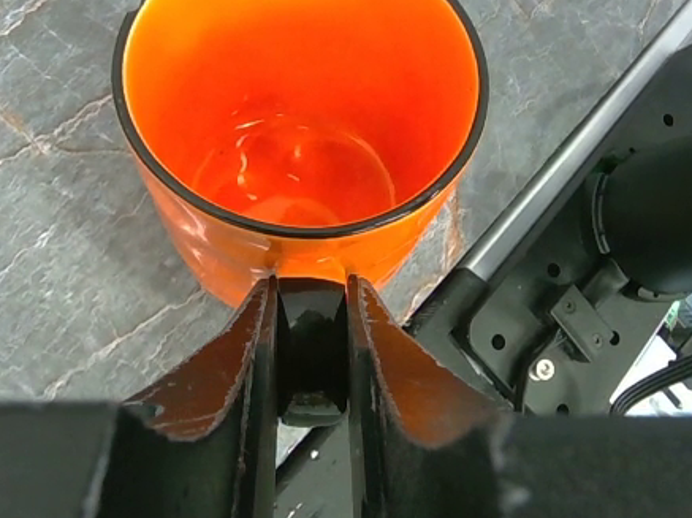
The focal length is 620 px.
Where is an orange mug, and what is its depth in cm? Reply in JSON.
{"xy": [301, 72], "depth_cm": 19.4}
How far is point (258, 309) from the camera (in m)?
0.120
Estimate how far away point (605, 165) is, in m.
0.269
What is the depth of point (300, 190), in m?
0.213
